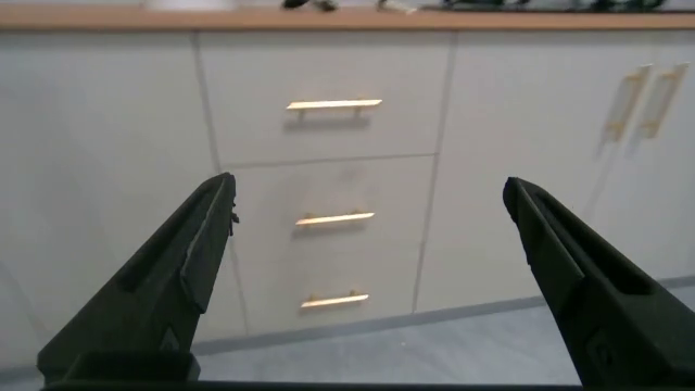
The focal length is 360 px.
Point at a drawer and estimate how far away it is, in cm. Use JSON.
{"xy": [272, 70], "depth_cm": 56.5}
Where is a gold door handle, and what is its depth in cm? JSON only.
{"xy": [669, 82], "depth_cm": 70.4}
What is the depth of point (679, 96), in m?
0.726
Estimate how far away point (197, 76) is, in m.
0.549
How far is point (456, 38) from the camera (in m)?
0.603
